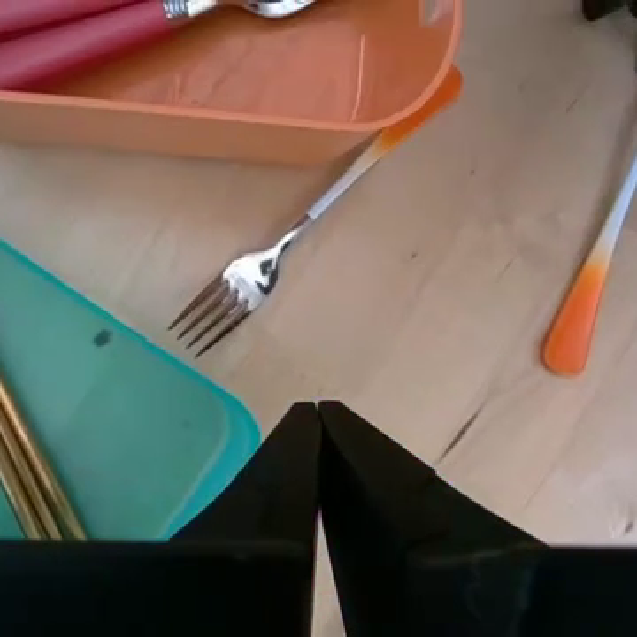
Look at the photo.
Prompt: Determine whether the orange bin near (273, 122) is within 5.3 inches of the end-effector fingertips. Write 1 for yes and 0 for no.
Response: 1

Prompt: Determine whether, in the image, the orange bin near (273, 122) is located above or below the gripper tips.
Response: above

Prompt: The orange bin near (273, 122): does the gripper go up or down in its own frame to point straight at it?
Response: up

